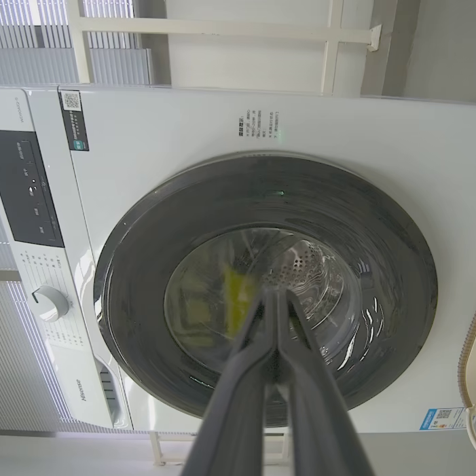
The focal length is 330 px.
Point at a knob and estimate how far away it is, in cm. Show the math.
Pixel: (47, 307)
Edges: (38, 289), (58, 318)
Size in the image = √((58 - 38)² + (318 - 289)²) = 35 px
Physical size ≈ 5.4 cm
Distance = focal length × physical size / size in the image = 330 × 5.4 / 35 = 50.9 cm
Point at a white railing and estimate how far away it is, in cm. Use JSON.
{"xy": [331, 32], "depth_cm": 106.0}
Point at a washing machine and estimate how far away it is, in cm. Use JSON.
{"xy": [187, 197], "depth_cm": 36.8}
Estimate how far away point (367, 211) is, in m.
0.376
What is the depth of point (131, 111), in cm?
37.8
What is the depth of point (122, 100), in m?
0.375
